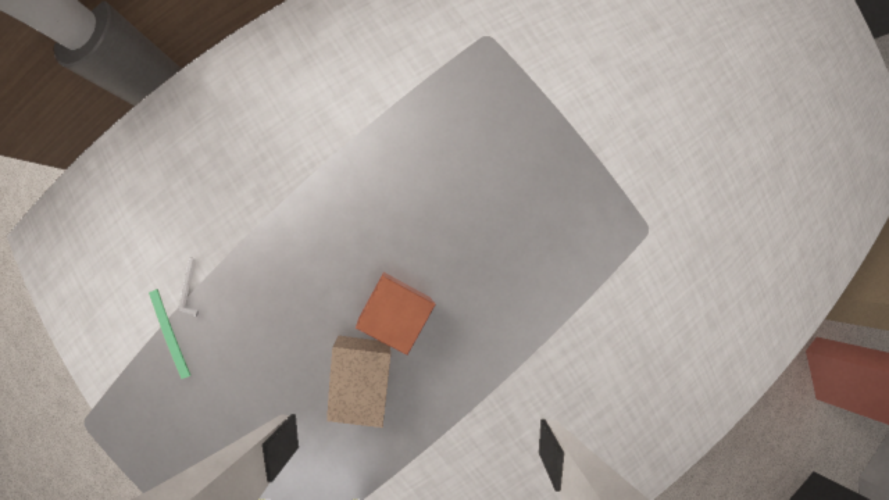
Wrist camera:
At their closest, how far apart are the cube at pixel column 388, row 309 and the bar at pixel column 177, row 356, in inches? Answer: Approx. 7.4 in.
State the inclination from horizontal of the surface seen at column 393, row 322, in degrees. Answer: Approx. 0 degrees.
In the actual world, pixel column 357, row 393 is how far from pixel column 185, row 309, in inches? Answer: Approx. 7.5 in.
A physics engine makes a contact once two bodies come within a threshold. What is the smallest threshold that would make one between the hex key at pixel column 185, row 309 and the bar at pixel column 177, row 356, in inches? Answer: Approx. 0.6 in.
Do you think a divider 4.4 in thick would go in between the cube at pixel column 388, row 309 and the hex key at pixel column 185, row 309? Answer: Yes.
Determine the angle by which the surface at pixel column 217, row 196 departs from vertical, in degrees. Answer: Approx. 90 degrees.
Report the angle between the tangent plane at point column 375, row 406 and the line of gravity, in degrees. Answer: Approx. 90 degrees.
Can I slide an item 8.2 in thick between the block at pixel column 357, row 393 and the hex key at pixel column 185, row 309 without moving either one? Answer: No.
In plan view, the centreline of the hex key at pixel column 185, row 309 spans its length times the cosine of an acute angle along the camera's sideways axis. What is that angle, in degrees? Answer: Approx. 73 degrees.
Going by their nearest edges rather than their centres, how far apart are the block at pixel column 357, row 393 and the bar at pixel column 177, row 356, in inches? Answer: Approx. 5.9 in.
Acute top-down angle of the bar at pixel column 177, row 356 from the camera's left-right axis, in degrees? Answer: Approx. 70 degrees.
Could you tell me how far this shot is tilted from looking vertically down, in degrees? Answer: Approx. 8 degrees.
